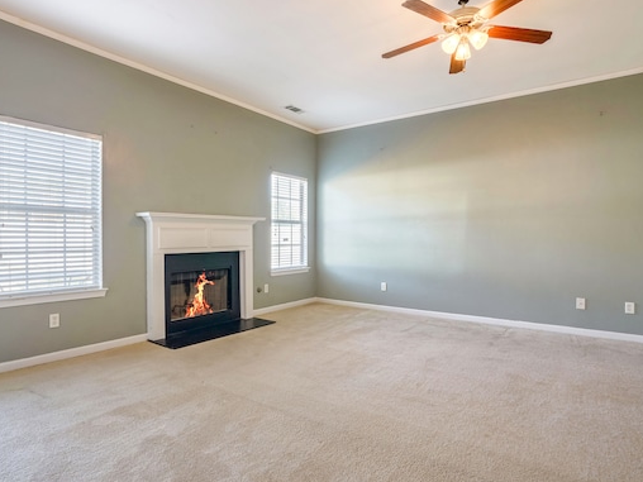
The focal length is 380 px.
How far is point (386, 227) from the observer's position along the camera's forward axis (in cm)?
582

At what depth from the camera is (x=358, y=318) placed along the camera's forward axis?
17.3ft

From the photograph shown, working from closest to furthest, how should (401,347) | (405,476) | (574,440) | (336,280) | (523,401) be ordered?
(405,476) → (574,440) → (523,401) → (401,347) → (336,280)

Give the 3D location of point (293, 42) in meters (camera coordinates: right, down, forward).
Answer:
(-0.26, -1.81, 3.45)

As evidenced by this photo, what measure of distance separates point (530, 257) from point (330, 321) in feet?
8.54

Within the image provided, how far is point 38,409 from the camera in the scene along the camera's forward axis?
242 cm

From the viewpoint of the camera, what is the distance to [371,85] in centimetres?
450

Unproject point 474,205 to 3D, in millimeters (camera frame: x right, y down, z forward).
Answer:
(2012, -473, 5144)

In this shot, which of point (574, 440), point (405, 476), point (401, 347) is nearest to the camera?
point (405, 476)

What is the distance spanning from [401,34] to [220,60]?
5.81 ft

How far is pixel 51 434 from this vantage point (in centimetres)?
213

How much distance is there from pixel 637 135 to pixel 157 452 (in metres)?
5.32

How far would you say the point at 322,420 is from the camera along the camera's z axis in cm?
238

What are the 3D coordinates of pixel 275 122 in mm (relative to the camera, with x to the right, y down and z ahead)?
(-700, -1785, 5670)

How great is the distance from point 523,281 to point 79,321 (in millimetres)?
4954

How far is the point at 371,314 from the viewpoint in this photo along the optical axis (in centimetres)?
554

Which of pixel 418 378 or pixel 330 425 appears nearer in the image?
pixel 330 425

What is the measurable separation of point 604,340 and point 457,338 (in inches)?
61.3

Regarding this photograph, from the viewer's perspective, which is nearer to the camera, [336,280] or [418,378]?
[418,378]

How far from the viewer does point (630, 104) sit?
4263 millimetres

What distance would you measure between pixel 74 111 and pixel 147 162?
80 cm

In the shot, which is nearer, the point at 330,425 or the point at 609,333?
the point at 330,425

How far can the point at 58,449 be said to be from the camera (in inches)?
78.1
